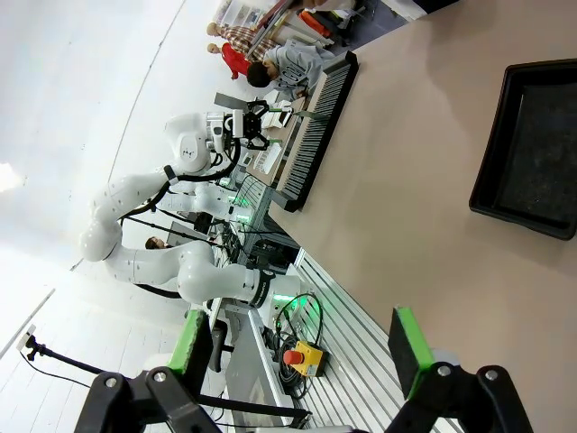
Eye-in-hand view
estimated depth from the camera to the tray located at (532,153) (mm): 274
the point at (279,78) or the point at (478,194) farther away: point at (279,78)
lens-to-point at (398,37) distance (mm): 652
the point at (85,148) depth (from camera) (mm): 4394
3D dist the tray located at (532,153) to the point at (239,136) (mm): 738
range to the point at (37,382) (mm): 2088
